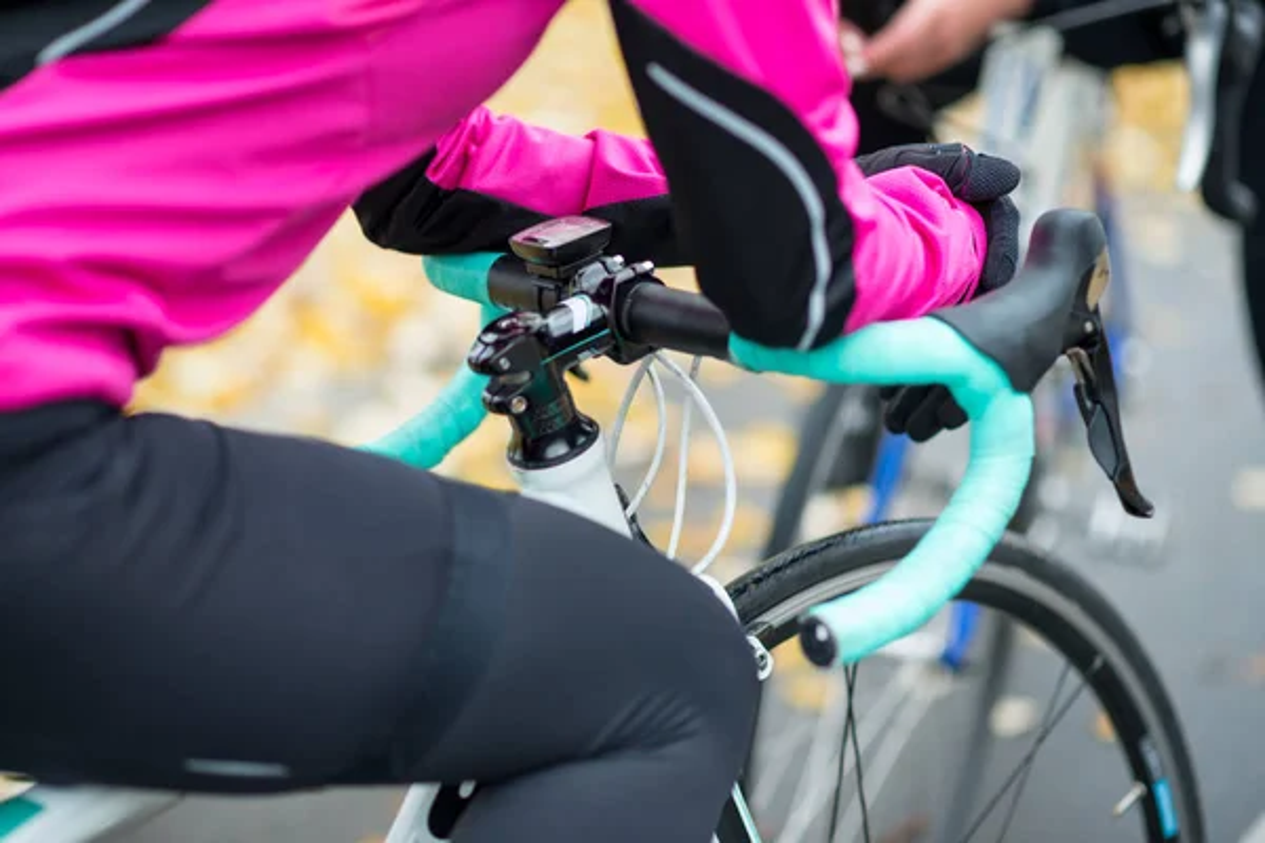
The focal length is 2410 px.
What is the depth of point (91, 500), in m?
1.088
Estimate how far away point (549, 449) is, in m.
1.287
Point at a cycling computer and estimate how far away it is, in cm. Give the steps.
Pixel: (561, 245)
Edge pixels: (515, 253), (610, 232)
Size in pixels = √((610 − 515)² + (253 − 232)²) = 97 px
True size ≈ 5.4 cm
Distance from the camera = focal length × true size ÷ size in pixels = 2410 × 5.4 ÷ 97 = 134.2 cm
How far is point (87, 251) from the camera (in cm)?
109.2
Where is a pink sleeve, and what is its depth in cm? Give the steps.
Pixel: (519, 192)
Edge pixels: (355, 205), (667, 188)
Size in pixels = √((667 − 355)² + (205 − 188)²) = 312 px
True size ≈ 18.3 cm
Distance from the camera = focal length × true size ÷ size in pixels = 2410 × 18.3 ÷ 312 = 141.4 cm
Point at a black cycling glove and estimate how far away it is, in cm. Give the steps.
Pixel: (994, 275)
Edge pixels: (924, 441), (968, 148)
Size in pixels = √((968 − 924)² + (441 − 148)²) = 296 px
True size ≈ 16.5 cm
Distance from the camera = focal length × true size ÷ size in pixels = 2410 × 16.5 ÷ 296 = 134.3 cm
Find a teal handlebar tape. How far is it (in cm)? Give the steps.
Pixel: (966, 504)
Edge pixels: (920, 319), (924, 622)
Size in pixels = √((924 − 920)² + (622 − 319)²) = 303 px
True size ≈ 15.3 cm
Distance from the camera = focal length × true size ÷ size in pixels = 2410 × 15.3 ÷ 303 = 121.7 cm
